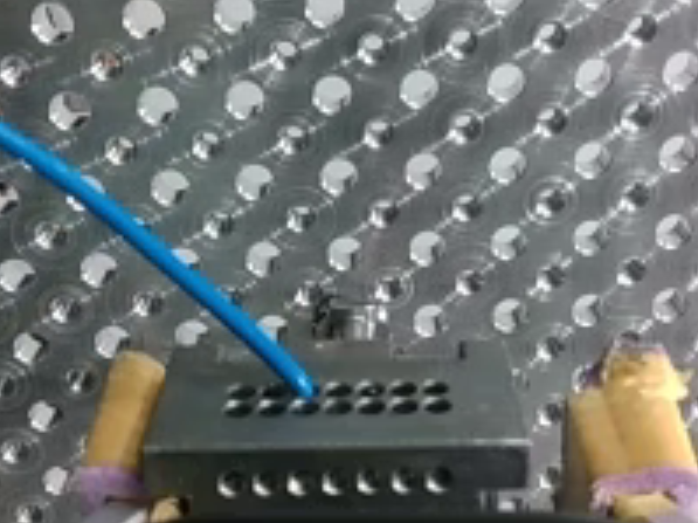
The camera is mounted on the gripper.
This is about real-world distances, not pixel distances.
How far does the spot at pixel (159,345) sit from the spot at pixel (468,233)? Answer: approximately 3.2 in
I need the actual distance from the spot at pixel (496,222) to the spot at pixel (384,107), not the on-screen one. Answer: approximately 1.6 in
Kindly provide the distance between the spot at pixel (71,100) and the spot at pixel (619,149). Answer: approximately 5.0 in
